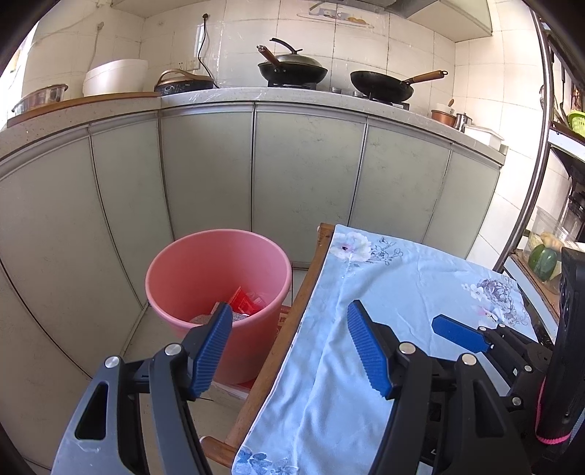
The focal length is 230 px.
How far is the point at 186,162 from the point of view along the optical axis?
0.762 metres

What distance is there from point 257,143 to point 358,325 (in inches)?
30.13

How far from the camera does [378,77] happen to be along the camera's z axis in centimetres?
70.7

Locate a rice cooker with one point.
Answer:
(115, 77)

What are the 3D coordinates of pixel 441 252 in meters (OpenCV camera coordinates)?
(0.319, 0.010, 0.404)

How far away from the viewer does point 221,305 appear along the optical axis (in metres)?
0.110

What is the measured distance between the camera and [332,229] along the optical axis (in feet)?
1.467

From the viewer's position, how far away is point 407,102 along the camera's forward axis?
1045 mm

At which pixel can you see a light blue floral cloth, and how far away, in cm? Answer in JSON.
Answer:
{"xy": [384, 292], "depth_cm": 32.1}

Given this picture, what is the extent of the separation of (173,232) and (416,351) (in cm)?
105.9

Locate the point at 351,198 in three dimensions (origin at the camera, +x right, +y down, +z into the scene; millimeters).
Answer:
(234, -192, 844)

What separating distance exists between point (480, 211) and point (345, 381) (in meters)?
1.144

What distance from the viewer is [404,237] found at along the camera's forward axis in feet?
3.072

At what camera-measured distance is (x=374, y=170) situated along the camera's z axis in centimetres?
77.5

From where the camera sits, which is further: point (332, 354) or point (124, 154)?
point (124, 154)

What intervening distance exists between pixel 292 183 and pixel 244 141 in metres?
0.238

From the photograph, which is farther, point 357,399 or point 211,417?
point 211,417

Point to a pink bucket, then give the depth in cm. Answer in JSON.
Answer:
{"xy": [219, 278], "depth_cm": 44.2}

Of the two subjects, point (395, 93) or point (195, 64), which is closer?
point (395, 93)

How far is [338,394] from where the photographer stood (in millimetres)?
189
